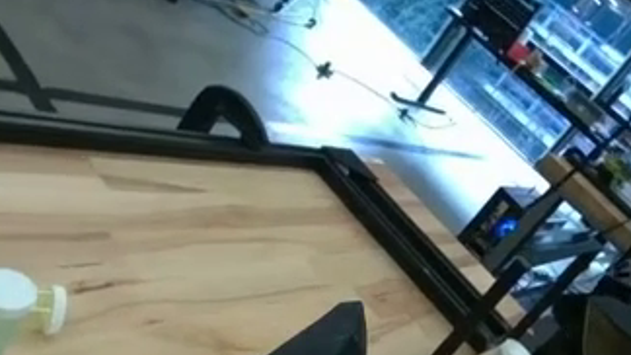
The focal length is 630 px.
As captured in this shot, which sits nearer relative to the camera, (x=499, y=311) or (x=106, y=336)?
(x=106, y=336)

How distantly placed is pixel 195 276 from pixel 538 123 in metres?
3.963

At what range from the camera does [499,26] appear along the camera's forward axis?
12.636ft

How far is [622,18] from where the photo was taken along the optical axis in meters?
3.794

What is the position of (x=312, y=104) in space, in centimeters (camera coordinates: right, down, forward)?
(0.0, -39.9, 357.2)

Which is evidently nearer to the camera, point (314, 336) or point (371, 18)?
point (314, 336)

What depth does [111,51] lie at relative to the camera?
2.761 m

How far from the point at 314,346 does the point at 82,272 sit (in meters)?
0.389

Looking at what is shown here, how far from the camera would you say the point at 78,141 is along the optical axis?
546mm

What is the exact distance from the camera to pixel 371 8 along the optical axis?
16.156 feet

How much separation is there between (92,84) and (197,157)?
1949 mm

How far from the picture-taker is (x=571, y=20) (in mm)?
3973

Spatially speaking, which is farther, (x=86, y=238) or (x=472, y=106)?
(x=472, y=106)

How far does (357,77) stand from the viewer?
4.408 meters

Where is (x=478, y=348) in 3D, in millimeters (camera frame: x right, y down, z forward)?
(171, 179, 637)

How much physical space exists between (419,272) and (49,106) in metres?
1.787

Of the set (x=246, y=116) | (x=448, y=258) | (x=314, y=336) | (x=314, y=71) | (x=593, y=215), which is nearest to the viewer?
(x=314, y=336)

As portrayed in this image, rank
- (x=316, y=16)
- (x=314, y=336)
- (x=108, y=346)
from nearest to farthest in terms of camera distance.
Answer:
(x=314, y=336), (x=108, y=346), (x=316, y=16)

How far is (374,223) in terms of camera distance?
28.78 inches

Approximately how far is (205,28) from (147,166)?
3154 mm

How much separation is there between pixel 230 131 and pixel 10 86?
5.508 ft

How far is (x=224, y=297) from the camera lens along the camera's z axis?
0.497 metres

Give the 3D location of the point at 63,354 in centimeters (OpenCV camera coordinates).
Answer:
(-14.1, 10.1, 38.0)
